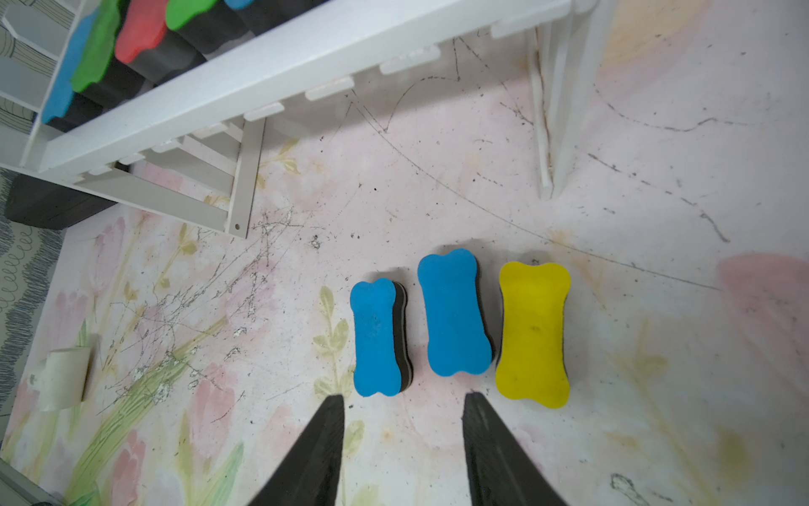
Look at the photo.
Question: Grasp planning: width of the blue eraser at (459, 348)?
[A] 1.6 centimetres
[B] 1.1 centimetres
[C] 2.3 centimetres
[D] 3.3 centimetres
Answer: [D] 3.3 centimetres

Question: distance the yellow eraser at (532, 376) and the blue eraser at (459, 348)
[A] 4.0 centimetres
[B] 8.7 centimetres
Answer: [A] 4.0 centimetres

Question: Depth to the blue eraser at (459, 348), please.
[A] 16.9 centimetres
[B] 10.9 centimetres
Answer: [A] 16.9 centimetres

